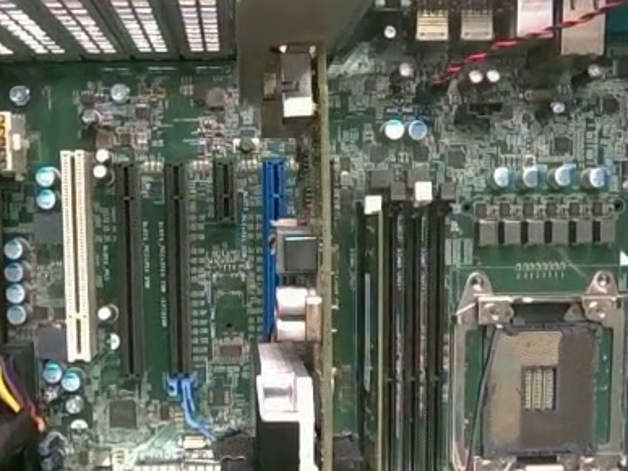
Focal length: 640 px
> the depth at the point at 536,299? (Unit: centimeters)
28.0cm
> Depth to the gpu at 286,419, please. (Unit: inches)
4.9in
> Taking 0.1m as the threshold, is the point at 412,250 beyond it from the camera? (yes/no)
yes
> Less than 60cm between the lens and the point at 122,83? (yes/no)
yes
